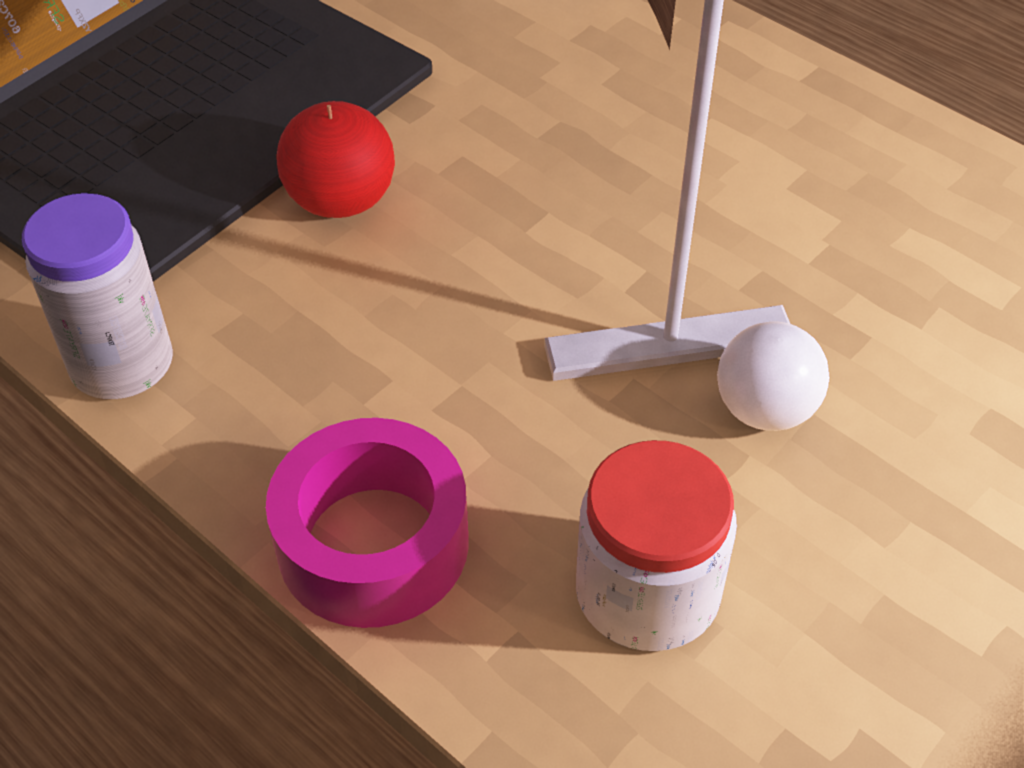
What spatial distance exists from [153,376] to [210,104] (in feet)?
0.874

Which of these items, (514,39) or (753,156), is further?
(514,39)

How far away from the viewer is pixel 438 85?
107.4 cm

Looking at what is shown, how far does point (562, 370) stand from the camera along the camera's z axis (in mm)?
878

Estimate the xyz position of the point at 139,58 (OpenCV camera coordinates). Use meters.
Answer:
(-0.290, -0.253, 1.076)

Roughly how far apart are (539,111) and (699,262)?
193mm

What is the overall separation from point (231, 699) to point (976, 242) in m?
1.048

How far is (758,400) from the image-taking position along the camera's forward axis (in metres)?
0.818

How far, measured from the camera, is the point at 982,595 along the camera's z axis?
0.785 m

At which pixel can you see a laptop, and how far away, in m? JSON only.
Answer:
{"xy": [173, 105], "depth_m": 1.042}

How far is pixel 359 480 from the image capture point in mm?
823

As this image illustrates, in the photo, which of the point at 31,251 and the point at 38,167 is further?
the point at 38,167

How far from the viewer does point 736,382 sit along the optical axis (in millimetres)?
824

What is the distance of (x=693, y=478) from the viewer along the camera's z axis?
0.721 metres

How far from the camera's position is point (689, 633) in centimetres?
75.2

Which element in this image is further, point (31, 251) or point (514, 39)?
point (514, 39)

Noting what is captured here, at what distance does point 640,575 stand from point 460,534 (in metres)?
0.114

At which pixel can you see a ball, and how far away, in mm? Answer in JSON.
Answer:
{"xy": [773, 376], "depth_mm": 812}

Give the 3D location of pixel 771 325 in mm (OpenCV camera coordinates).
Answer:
(156, -35, 831)
